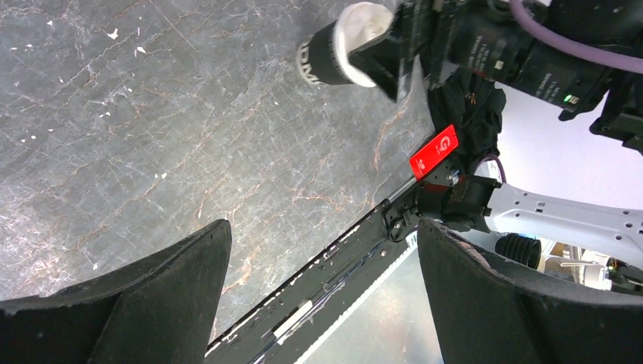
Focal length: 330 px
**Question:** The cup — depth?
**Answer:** 34.6 cm

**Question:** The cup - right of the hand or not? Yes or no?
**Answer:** Yes

